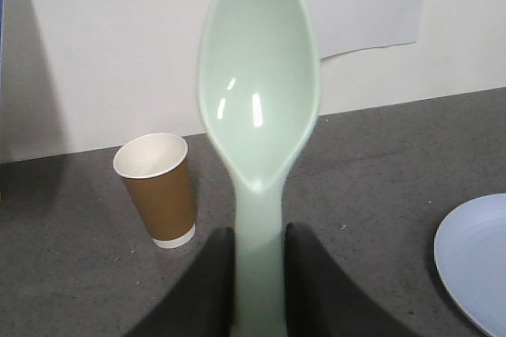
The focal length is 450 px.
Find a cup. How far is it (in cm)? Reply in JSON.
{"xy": [159, 191], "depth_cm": 51.0}
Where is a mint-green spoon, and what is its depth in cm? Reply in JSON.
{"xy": [259, 108], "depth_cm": 12.8}
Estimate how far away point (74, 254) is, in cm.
59.0
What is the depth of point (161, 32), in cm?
68.9
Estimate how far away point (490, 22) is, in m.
0.737
